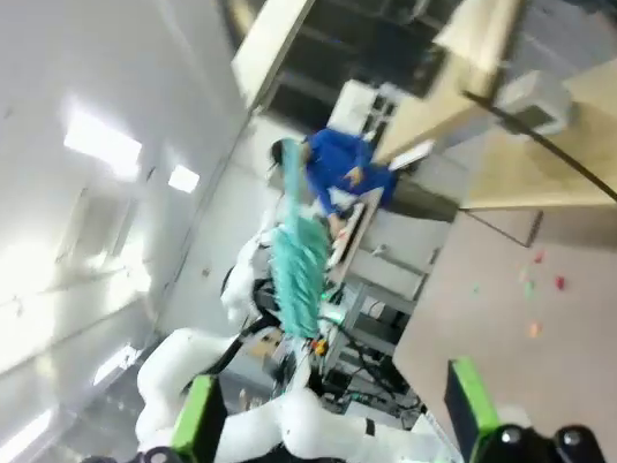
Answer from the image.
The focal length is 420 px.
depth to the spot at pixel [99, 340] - 3.87 meters
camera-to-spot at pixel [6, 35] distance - 1.25 meters
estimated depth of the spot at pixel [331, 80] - 6.02 meters
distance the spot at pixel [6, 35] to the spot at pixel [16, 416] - 2.81 meters
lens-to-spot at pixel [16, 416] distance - 2.50 meters
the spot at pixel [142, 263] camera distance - 4.30 meters
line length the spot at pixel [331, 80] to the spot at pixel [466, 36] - 5.99 meters
